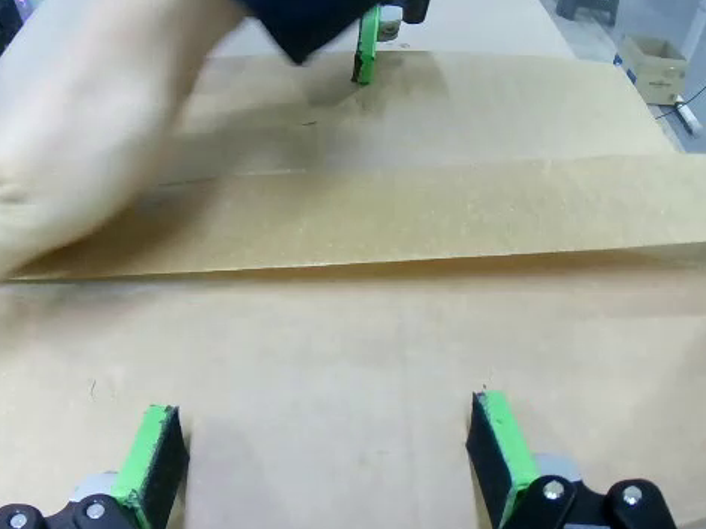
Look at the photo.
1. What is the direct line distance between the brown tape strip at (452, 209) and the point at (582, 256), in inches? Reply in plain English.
In the real scene, the brown tape strip at (452, 209) and the point at (582, 256) are separated by 2.1 inches, point to point.
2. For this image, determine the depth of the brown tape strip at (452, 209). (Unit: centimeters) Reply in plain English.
The brown tape strip at (452, 209) appears at a camera distance of 18.8 centimeters.
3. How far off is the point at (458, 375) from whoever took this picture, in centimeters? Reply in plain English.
From where the picture was taken, the point at (458, 375) is about 16.2 centimeters away.
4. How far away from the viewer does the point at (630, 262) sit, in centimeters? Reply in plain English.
The estimated depth of the point at (630, 262) from the camera is 19.1 centimeters.
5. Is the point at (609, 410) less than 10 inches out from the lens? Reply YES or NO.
YES
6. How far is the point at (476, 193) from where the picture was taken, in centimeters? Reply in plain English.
The point at (476, 193) appears at a camera distance of 19.2 centimeters.
